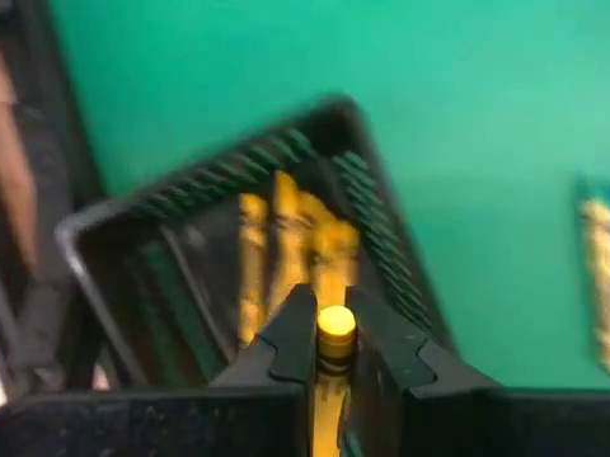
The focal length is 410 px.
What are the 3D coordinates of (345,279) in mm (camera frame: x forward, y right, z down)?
(185, 18, 23)

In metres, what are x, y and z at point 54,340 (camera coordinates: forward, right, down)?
(0.143, -0.090, 0.040)

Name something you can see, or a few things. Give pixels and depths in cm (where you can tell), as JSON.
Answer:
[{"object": "yellow crayon", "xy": [336, 323], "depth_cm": 8.5}, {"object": "black basket", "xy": [378, 235]}]

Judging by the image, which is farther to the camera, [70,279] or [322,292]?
[322,292]

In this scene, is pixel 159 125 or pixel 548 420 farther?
pixel 159 125

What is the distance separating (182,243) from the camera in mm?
191

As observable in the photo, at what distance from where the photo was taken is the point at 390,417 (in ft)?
0.202

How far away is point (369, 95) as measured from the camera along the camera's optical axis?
179 millimetres

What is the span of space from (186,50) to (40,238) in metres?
0.100

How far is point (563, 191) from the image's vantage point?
18.0 centimetres

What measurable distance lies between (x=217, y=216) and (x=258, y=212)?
0.065 ft

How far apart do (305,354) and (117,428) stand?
0.037 m

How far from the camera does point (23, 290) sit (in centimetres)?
18.8

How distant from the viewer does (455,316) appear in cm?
19.3

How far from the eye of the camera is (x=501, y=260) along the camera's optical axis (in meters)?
0.188

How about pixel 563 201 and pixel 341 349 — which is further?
pixel 563 201

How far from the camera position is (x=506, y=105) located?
0.176 m

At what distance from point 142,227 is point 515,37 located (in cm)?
17.6
